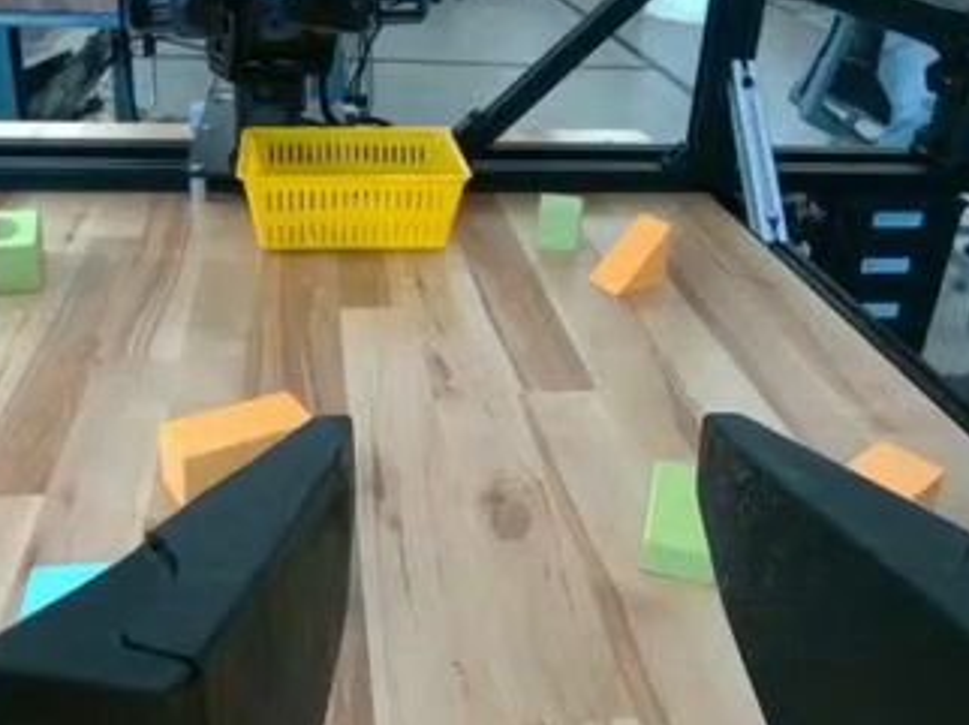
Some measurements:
Compared with the fingertips, the lime green block at [675, 558] sits off to the side by 7.8 cm to the right.
The remaining forward travel before the fingers are even with the lime green block at [675, 558] is 23.5 cm.
For the fingers to point right at the lime green block at [675, 558], the wrist-cam view says move down.
